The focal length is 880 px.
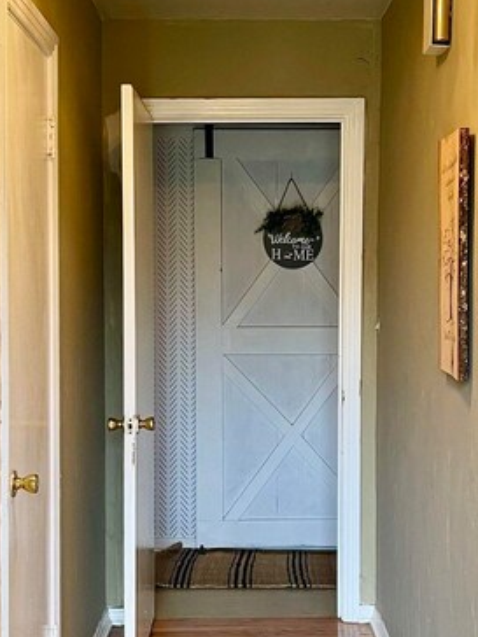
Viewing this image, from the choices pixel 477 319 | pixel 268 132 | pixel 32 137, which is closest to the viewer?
pixel 477 319

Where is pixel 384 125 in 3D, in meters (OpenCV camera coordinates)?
(0.58, -0.76, 3.49)

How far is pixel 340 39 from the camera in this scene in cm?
355

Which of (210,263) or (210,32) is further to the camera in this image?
(210,263)

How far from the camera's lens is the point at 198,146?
472cm

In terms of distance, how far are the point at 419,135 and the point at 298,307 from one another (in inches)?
80.5

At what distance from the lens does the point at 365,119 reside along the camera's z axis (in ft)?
11.7

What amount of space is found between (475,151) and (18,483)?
4.47 ft

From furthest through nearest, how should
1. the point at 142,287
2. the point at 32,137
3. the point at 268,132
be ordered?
the point at 268,132 → the point at 142,287 → the point at 32,137

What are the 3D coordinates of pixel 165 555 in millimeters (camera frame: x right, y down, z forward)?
(-388, 1258, 4644)

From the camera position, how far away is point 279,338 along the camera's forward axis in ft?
15.7

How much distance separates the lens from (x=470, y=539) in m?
2.08

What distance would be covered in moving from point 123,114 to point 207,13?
31.4 inches

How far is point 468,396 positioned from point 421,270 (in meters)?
0.72

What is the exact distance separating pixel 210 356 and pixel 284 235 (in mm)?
765

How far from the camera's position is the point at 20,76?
2282 millimetres

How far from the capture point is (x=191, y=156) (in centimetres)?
474

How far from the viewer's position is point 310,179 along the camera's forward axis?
4732 millimetres

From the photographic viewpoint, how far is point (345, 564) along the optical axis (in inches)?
144

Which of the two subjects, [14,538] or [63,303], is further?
[63,303]

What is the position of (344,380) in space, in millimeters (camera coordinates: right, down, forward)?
(436, 259, 3633)

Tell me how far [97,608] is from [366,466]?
1228 mm

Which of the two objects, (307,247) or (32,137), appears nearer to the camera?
(32,137)
